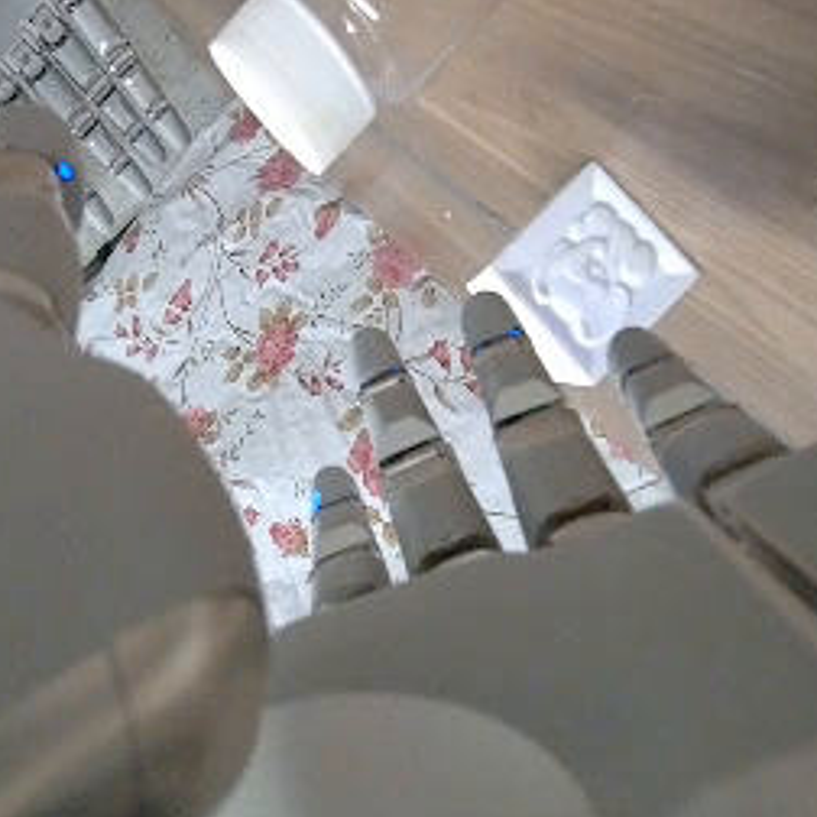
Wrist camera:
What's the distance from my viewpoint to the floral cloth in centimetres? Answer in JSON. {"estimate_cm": 84.1}
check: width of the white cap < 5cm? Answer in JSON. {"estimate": true}
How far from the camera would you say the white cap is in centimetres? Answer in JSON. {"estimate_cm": 15.3}
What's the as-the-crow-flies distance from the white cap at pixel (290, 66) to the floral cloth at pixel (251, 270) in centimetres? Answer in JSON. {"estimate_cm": 69.3}
